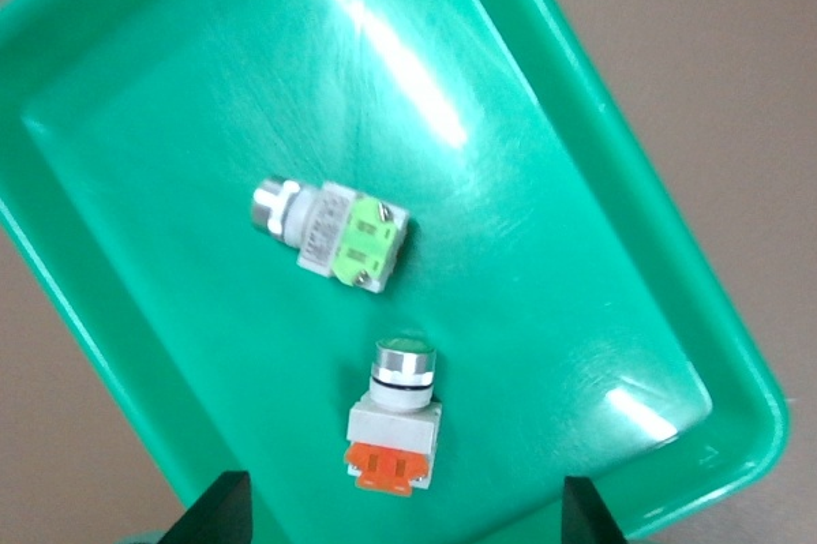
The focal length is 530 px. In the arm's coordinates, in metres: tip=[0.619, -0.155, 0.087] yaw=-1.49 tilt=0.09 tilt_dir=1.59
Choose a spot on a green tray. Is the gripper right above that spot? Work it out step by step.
Green tray: at (443, 96)
Where the gripper would land: (428, 444)
Offset right in the picture ≈ 0.008 m
Offset up in the picture ≈ 0.149 m
Picture right, in the arm's axes = (cos(yaw), sin(yaw)) = (cos(-1.49), sin(-1.49)) = (0.081, -0.997)
Picture up, in the arm's axes = (-sin(yaw), cos(yaw)) = (0.997, 0.081)
Move = offset right * picture right + offset up * picture up = 0.008 * (0.081, -0.997) + 0.149 * (0.997, 0.081) = (0.149, 0.004) m
Target = tip + move = (0.619, -0.155) + (0.149, 0.004) = (0.768, -0.151) m
Distance to move = sqrt(0.149^2 + 0.004^2) = 0.149 m
Lined up (within 0.02 m)? 0.149 >= 0.02, so no
